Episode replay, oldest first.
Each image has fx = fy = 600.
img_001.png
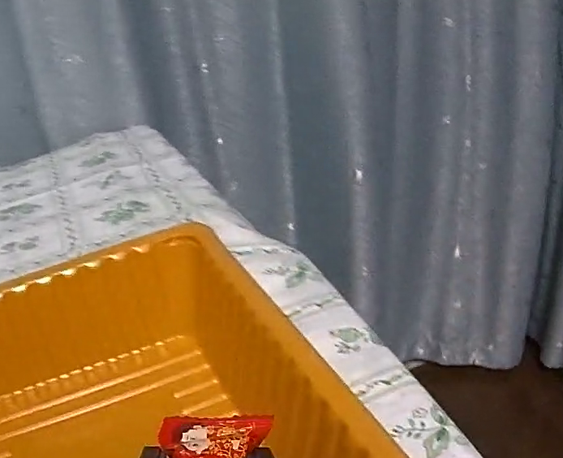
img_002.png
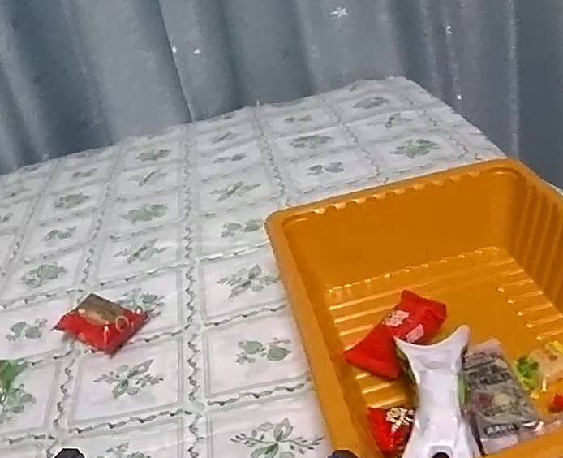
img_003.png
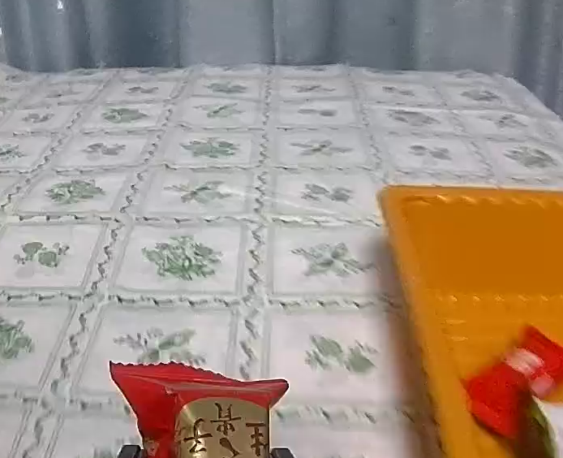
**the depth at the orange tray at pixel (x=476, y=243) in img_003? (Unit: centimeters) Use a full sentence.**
In camera coordinates, the orange tray at pixel (x=476, y=243) in img_003 has a depth of 36.3 centimetres.

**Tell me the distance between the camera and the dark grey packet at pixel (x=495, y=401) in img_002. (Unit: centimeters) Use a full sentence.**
Along the camera's viewing axis, the dark grey packet at pixel (x=495, y=401) in img_002 is 31.7 centimetres out.

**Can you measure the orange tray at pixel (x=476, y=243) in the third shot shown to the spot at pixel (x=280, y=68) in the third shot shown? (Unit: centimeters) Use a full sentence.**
The orange tray at pixel (x=476, y=243) in the third shot shown and the spot at pixel (x=280, y=68) in the third shot shown are 48.2 centimetres apart.

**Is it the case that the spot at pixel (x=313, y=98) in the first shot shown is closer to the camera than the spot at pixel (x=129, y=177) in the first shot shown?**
no

